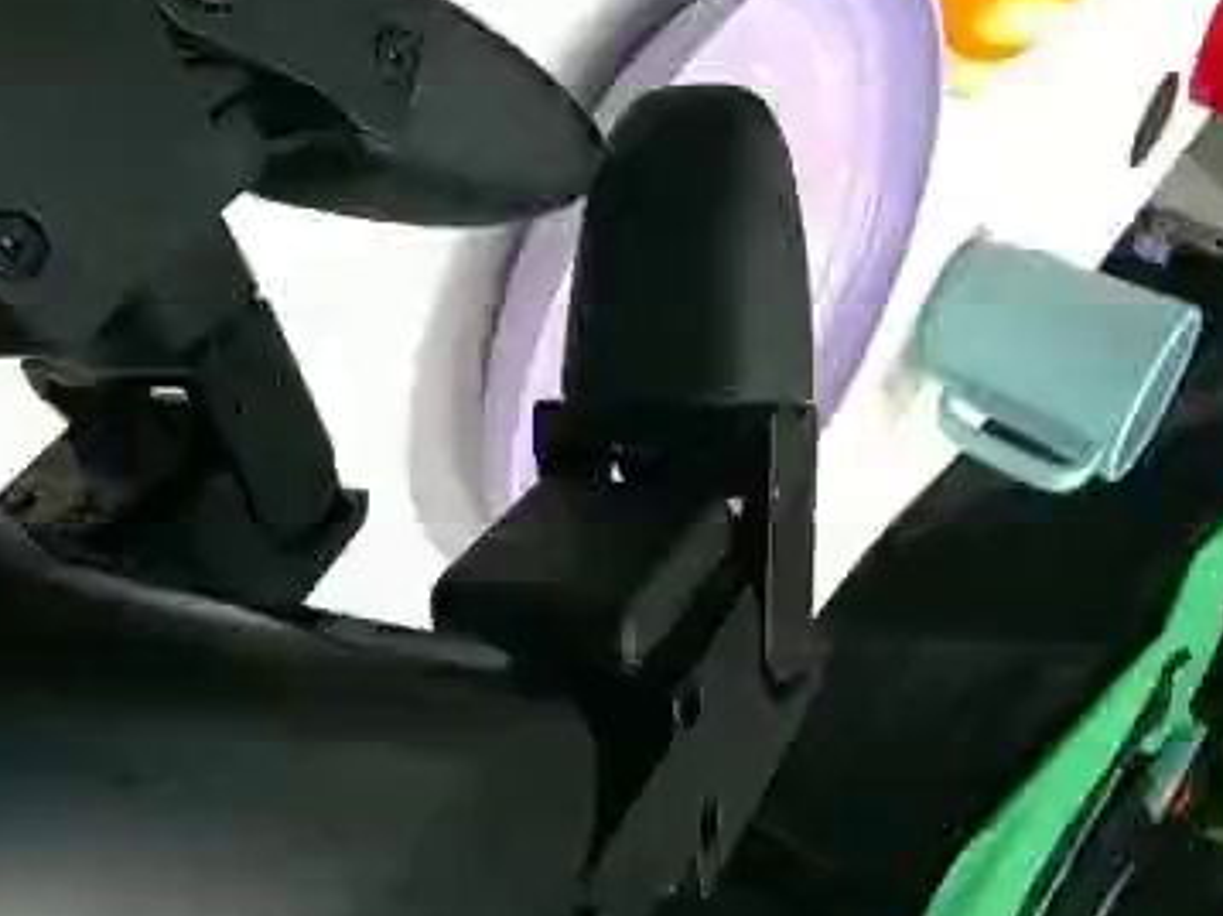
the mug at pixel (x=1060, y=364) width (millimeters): 110
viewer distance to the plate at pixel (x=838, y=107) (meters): 0.39
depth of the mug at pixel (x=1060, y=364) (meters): 0.53
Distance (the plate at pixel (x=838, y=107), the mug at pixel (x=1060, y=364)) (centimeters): 19
